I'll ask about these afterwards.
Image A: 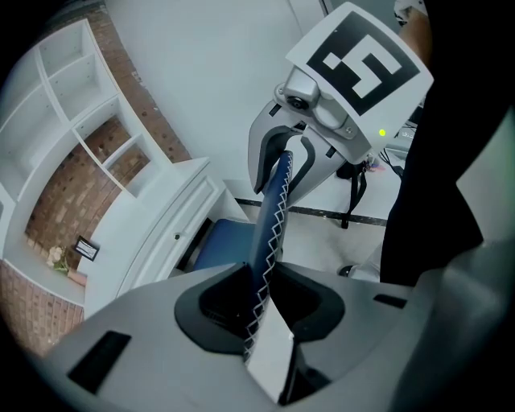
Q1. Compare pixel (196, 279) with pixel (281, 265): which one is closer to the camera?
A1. pixel (196, 279)

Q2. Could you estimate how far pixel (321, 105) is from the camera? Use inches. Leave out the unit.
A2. 2.8

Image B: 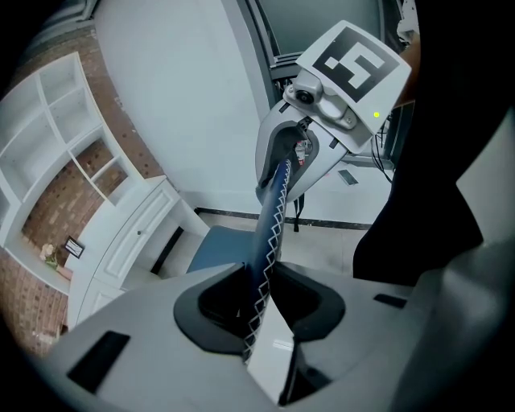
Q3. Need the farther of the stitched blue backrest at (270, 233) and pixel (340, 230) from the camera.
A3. pixel (340, 230)

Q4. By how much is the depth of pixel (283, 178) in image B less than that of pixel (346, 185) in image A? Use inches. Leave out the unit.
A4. 18.8

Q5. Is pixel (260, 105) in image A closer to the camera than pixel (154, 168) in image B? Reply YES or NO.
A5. YES.

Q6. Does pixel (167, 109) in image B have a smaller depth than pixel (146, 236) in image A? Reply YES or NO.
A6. NO.

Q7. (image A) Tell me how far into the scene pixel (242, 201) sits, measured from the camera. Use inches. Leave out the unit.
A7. 49.9

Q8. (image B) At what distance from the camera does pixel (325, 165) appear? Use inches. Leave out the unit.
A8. 4.6

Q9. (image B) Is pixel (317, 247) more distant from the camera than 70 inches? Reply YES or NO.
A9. NO.

